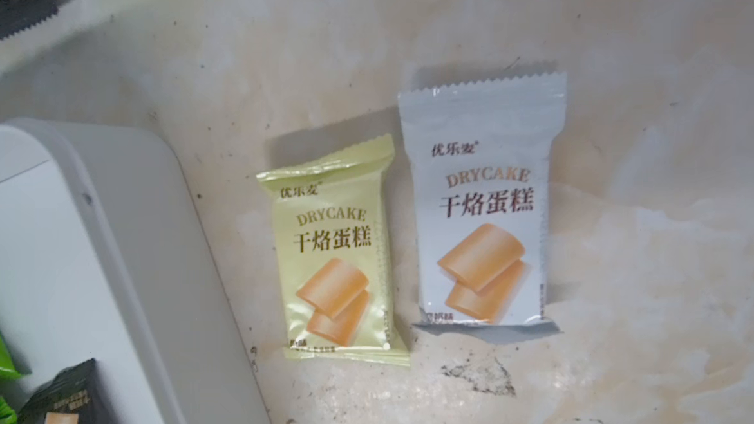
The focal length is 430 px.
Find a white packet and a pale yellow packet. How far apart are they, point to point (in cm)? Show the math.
White packet: pixel (483, 129), depth ≈ 14.8 cm
Pale yellow packet: pixel (328, 213), depth ≈ 16.4 cm
Offset in the image plane ≈ 5.9 cm
Depth offset = 16.4 - 14.8 = 1.6 cm
Straight-line distance = √(offset in the image plane² + depth offset²) = √(5.9² + 1.6²) = 6.1 cm
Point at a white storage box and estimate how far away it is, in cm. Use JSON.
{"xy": [71, 280], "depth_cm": 20.9}
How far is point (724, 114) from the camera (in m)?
0.141
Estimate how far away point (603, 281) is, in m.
0.161
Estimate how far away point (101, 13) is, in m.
0.178
